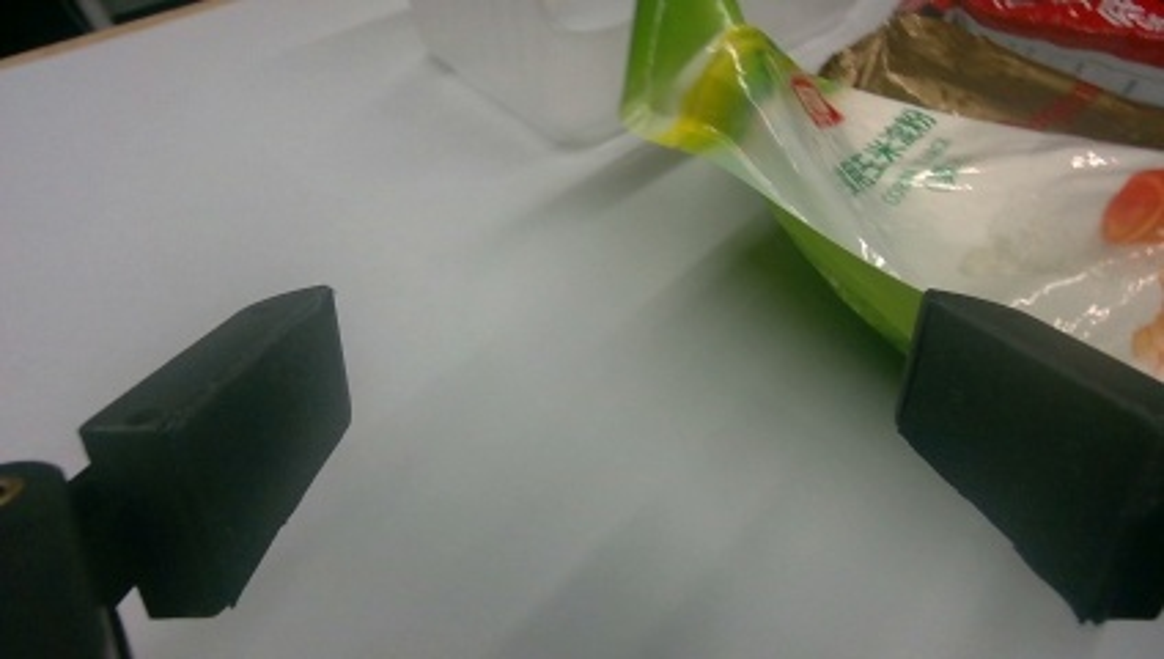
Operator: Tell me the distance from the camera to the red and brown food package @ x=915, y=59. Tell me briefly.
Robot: Looks like 0.238 m.
